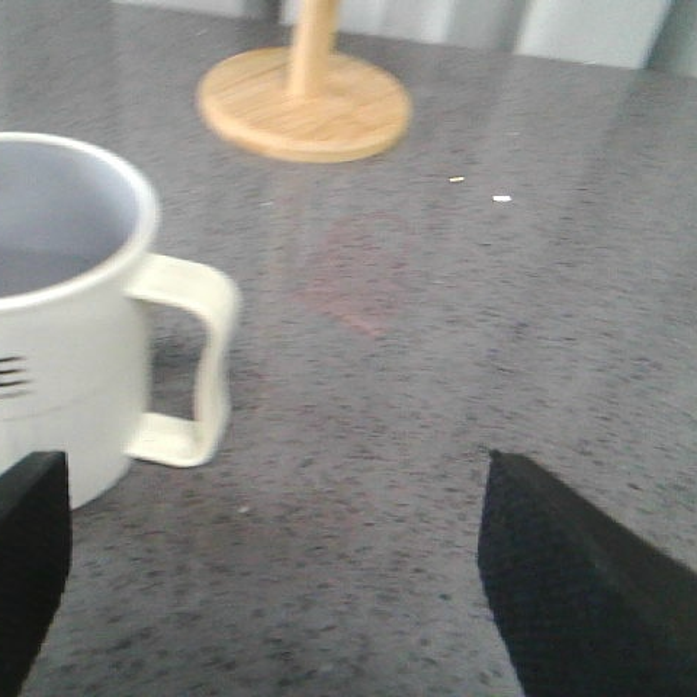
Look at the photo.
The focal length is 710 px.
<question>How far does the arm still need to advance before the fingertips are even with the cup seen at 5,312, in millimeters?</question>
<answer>Approx. 58 mm.</answer>
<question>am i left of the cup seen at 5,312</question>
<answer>nope</answer>
